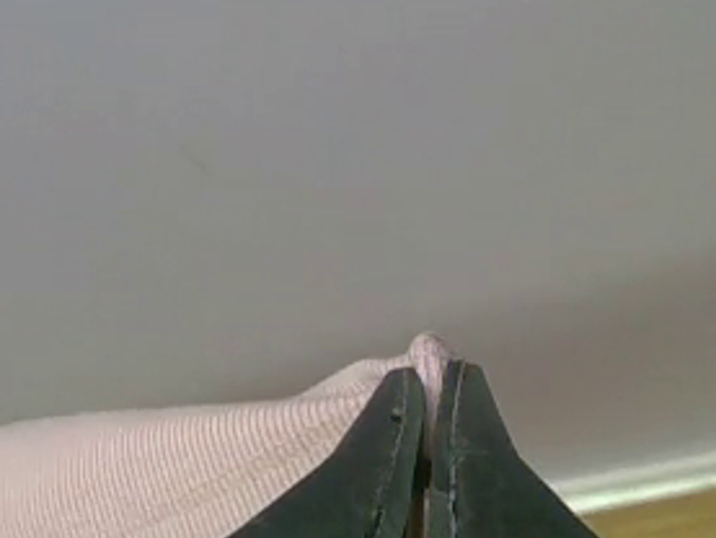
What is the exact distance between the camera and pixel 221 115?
35.9 centimetres

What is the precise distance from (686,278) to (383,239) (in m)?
0.132

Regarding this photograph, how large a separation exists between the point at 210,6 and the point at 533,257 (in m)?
0.173

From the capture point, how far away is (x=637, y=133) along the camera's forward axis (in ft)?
1.165

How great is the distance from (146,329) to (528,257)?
0.590 feet

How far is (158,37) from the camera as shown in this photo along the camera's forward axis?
12.99 inches

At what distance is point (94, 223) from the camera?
41.4 centimetres

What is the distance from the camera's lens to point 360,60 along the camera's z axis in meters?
0.334

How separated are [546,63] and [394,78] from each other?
0.051 m

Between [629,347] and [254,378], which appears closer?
[629,347]

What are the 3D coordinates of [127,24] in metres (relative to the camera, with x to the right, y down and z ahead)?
(-0.071, -0.076, 0.327)

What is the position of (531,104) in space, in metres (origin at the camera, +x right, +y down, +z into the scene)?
(0.060, -0.056, 0.347)

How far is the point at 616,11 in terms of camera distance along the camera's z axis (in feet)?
1.017

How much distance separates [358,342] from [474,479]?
1.271ft

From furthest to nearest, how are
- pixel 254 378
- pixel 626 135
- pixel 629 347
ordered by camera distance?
pixel 254 378 > pixel 629 347 > pixel 626 135

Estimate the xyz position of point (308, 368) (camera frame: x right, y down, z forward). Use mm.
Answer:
(-23, 48, 505)

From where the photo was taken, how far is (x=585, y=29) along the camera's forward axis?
0.317m

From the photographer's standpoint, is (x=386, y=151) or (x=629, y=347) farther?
(x=629, y=347)

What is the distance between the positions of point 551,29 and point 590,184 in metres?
0.081

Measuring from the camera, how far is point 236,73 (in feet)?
1.120

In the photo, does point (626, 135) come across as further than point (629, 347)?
No

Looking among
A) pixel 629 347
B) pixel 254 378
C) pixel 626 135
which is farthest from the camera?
pixel 254 378

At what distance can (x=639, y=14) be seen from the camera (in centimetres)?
31.0
